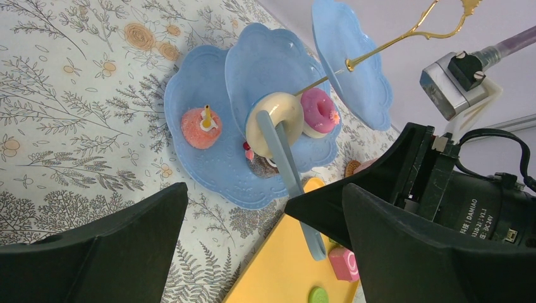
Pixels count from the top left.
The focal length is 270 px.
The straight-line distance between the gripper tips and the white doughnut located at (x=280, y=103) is 13cm.
